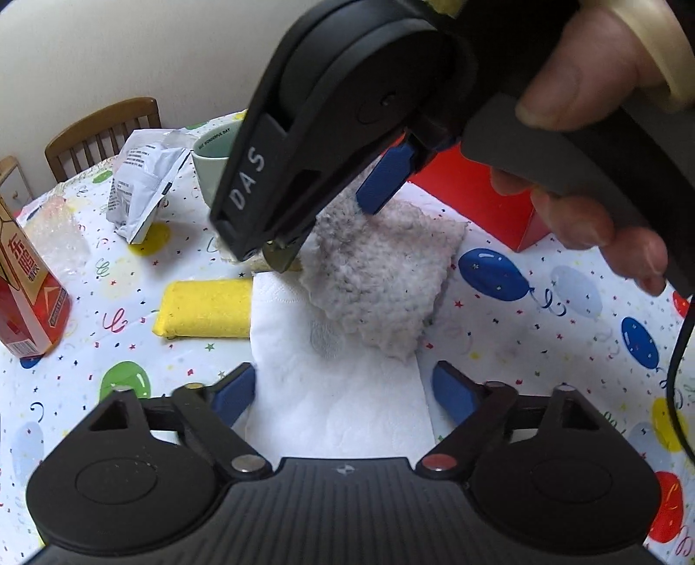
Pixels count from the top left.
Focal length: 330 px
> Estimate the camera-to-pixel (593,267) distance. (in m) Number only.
0.214
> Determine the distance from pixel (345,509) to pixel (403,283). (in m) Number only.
0.152
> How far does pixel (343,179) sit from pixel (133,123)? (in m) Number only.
1.137
